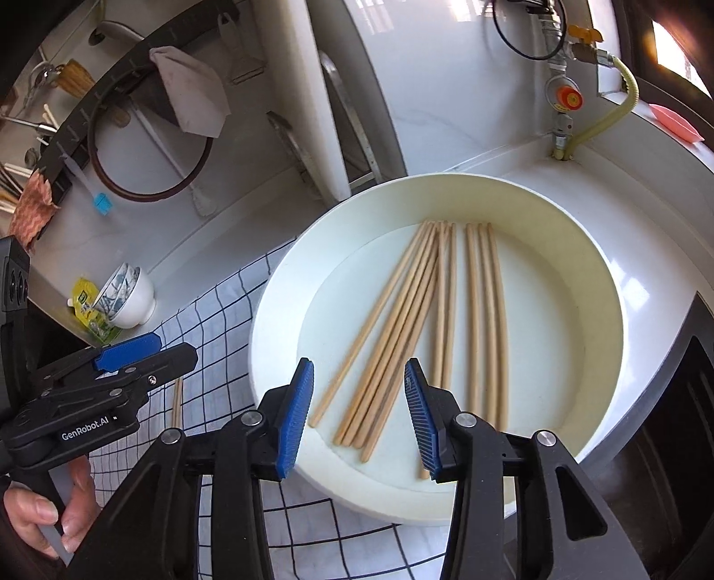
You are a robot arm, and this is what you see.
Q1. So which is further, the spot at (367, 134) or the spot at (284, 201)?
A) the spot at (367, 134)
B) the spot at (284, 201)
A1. B

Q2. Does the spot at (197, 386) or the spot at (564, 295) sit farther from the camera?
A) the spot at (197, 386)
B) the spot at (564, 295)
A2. A

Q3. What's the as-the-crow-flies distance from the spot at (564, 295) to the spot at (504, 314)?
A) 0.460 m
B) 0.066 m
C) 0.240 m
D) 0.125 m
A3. B

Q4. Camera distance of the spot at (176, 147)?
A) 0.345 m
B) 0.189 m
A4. A

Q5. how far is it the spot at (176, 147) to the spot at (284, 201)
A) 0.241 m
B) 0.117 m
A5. A

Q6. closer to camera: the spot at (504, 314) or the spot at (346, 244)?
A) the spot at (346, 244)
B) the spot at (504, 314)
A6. B

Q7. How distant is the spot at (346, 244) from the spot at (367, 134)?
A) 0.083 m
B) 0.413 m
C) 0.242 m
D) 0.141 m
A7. D

